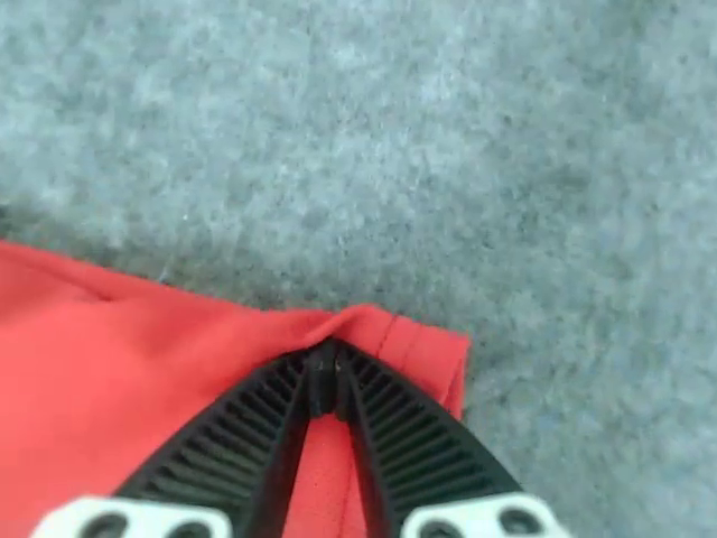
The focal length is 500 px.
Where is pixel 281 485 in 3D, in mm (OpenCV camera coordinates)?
(-17, 41, 96)

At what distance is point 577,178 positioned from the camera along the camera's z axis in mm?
133

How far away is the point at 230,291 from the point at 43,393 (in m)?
0.047

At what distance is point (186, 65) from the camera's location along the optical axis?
0.119 meters

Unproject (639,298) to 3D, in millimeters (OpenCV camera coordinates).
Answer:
(74, 8, 139)

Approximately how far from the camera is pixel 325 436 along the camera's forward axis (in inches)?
4.88

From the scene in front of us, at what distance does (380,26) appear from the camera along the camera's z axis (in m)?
0.123

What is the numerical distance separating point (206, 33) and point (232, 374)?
0.264ft

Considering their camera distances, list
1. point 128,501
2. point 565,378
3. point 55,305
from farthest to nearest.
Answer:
point 565,378
point 55,305
point 128,501

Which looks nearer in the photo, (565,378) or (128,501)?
(128,501)

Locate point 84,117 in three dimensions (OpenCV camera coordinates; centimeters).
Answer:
(-6.6, -3.6, 11.8)

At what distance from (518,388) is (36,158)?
0.133m

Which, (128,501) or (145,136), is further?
(145,136)

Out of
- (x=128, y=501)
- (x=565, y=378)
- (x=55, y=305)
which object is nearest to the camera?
(x=128, y=501)

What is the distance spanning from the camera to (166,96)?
4.70 inches

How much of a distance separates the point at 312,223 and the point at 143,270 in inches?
1.67

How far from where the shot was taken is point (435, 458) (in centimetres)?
8.9

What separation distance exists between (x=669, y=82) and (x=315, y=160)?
0.095 metres

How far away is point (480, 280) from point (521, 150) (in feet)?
0.115

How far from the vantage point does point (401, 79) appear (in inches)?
4.92

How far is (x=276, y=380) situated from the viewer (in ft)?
0.369

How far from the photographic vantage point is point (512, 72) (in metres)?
0.128

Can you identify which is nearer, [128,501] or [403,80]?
[128,501]
